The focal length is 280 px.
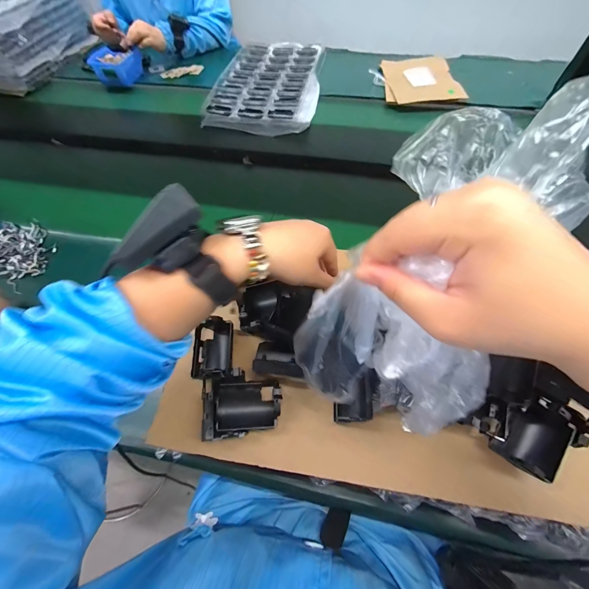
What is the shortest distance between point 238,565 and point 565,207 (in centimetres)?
34.3

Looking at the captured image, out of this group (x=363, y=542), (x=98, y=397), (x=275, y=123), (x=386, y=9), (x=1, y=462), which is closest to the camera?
(x=1, y=462)

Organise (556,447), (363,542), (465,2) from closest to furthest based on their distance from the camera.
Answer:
(556,447)
(363,542)
(465,2)

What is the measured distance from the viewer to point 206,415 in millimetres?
300

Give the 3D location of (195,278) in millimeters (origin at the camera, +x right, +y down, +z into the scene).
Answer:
(-78, -13, 220)

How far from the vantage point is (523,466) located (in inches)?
10.62

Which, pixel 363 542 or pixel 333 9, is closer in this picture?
pixel 363 542

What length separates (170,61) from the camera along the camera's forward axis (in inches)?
42.10

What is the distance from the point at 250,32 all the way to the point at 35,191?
4.865 feet

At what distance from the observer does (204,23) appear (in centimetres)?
103.7

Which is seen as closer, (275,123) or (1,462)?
(1,462)

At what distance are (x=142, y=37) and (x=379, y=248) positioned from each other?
4.030 ft

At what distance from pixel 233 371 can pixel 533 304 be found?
276 millimetres

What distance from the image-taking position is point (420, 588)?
1.385 ft

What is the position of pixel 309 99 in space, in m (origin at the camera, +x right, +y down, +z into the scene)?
(0.045, -0.593, 0.845)

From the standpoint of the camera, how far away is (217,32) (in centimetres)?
107.9

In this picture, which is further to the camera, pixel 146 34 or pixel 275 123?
pixel 146 34

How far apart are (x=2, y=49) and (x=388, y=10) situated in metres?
1.645

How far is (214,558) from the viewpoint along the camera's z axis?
0.215 meters

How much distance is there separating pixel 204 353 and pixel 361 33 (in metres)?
1.959

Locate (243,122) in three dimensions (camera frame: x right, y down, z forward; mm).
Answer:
(-147, -500, 809)

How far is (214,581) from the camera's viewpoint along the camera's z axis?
0.651 feet

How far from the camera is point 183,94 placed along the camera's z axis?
1.038 meters
